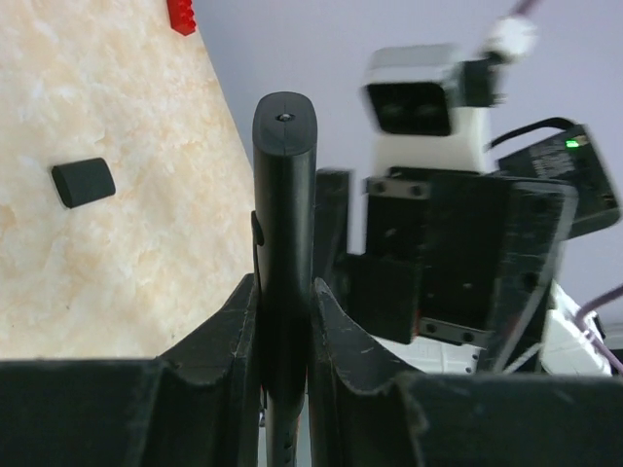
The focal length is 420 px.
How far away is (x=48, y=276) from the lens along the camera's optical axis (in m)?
0.337

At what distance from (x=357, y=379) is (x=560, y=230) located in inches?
6.00

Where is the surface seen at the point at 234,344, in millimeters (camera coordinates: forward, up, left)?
(89, -24, 17)

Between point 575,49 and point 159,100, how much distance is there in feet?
1.847

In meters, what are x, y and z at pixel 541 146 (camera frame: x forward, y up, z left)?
(0.266, 0.053, -0.141)

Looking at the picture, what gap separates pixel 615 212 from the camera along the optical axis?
0.253 m

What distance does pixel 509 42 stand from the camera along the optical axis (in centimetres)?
19.9

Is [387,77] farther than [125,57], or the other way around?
[125,57]

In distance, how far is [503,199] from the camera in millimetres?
203

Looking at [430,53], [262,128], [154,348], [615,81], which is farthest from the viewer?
[615,81]

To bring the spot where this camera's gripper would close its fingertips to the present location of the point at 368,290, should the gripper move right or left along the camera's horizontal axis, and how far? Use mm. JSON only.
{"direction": "right", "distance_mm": 42}

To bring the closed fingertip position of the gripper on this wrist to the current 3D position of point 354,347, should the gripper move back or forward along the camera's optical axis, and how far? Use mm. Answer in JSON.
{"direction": "back", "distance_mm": 59}

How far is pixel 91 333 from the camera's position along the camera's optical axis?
0.368 m

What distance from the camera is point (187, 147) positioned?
1.821 ft

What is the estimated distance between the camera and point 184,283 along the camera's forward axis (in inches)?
19.73

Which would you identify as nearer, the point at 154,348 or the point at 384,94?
the point at 384,94

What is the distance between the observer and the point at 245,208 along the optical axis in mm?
678

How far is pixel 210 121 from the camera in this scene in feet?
2.036

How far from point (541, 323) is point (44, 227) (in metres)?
0.365

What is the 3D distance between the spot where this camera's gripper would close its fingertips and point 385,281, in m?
0.103

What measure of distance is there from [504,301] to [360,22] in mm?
572

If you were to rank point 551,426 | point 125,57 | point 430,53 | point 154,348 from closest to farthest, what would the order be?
point 551,426 < point 430,53 < point 154,348 < point 125,57

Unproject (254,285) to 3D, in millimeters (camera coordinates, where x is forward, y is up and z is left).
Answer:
(133, -17, 18)

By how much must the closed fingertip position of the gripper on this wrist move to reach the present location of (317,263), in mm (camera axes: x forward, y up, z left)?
(73, 4, -13)

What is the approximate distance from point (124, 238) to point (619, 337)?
823mm

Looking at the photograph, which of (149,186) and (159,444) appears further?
(149,186)

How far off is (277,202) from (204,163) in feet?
1.723
